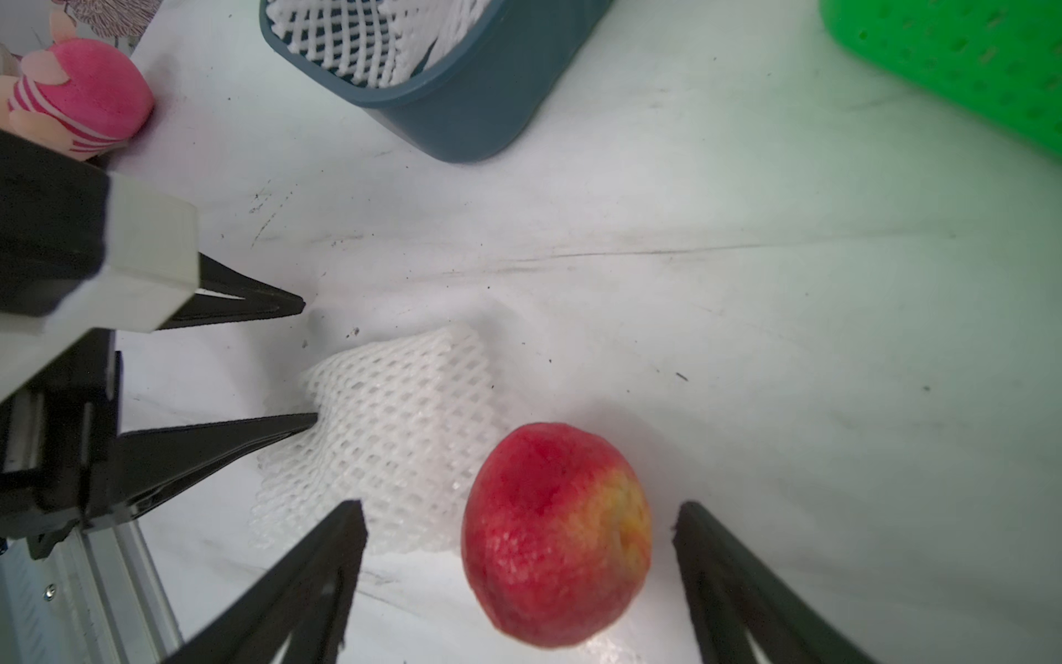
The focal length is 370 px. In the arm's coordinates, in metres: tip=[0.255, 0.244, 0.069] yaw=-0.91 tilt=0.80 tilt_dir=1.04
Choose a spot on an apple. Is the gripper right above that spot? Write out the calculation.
Apple: at (554, 535)
Where the gripper would land: (524, 528)
Error right in the image ~ 0.008 m
Error up in the image ~ -0.001 m
Image right, in the arm's axes = (cos(yaw), sin(yaw)) = (cos(-0.91), sin(-0.91)) = (0.614, -0.790)
Image up, in the arm's axes = (-sin(yaw), cos(yaw)) = (0.790, 0.614)
Move = error right * image right + error up * image up = 0.008 * (0.614, -0.790) + (-0.001) * (0.790, 0.614) = (0.004, -0.007) m
Target = tip + move = (0.255, 0.244) + (0.004, -0.007) = (0.259, 0.237) m
Distance to move = sqrt(0.004**2 + (-0.007)**2) = 0.008 m
Lined up (within 0.02 m)? 0.008 < 0.02, so yes
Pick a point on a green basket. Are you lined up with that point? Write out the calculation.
Green basket: at (948, 63)
Where the gripper would land: (524, 528)
Error right in the image ~ 0.129 m
Error up in the image ~ 0.127 m
Image right, in the arm's axes = (cos(yaw), sin(yaw)) = (cos(-0.91), sin(-0.91)) = (0.614, -0.790)
Image up, in the arm's axes = (-sin(yaw), cos(yaw)) = (0.790, 0.614)
Move = error right * image right + error up * image up = 0.129 * (0.614, -0.790) + 0.127 * (0.790, 0.614) = (0.180, -0.024) m
Target = tip + move = (0.255, 0.244) + (0.180, -0.024) = (0.435, 0.220) m
Distance to move = sqrt(0.180**2 + (-0.024)**2) = 0.182 m
Lined up (within 0.02 m)? 0.182 >= 0.02, so no
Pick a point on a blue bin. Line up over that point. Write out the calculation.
Blue bin: at (472, 109)
Where the gripper would land: (524, 528)
Error right in the image ~ -0.031 m
Error up in the image ~ 0.148 m
Image right, in the arm's axes = (cos(yaw), sin(yaw)) = (cos(-0.91), sin(-0.91)) = (0.614, -0.790)
Image up, in the arm's axes = (-sin(yaw), cos(yaw)) = (0.790, 0.614)
Move = error right * image right + error up * image up = -0.031 * (0.614, -0.790) + 0.148 * (0.790, 0.614) = (0.098, 0.115) m
Target = tip + move = (0.255, 0.244) + (0.098, 0.115) = (0.353, 0.359) m
Distance to move = sqrt(0.098**2 + 0.115**2) = 0.151 m
Already lined up (within 0.02 m)? 0.151 >= 0.02, so no
